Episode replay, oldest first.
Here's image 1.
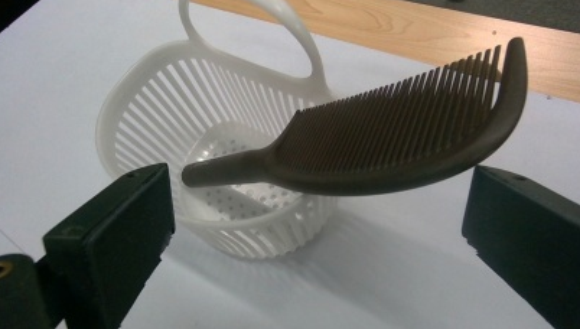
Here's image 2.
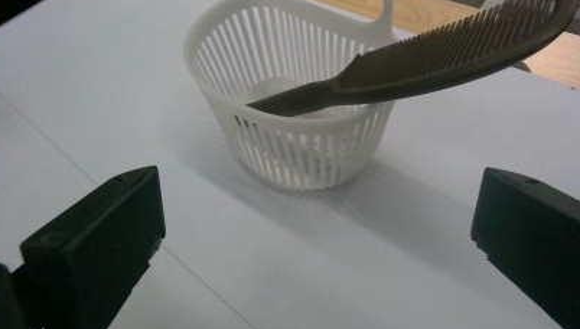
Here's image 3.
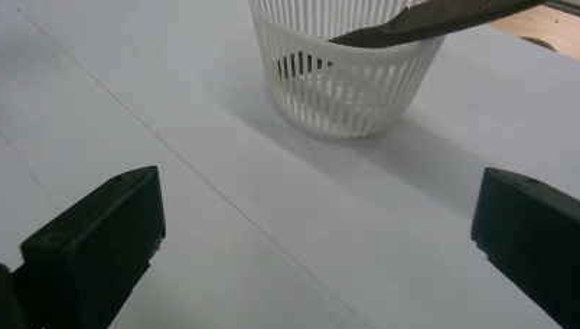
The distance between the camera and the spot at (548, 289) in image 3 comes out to 7.1 cm.
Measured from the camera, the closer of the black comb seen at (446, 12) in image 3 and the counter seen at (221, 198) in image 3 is the black comb.
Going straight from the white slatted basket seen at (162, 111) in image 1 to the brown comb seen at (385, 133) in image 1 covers 16.3 cm.
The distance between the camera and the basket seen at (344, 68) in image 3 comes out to 18.4 cm.
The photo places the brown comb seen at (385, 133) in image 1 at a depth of 11.0 cm.
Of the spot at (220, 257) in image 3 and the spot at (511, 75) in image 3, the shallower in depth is the spot at (220, 257) in image 3.
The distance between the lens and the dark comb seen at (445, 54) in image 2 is 13.6 cm.
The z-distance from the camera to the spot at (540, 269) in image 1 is 7.3 cm.
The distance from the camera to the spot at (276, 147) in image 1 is 15.7 cm.
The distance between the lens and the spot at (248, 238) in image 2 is 22.6 cm.
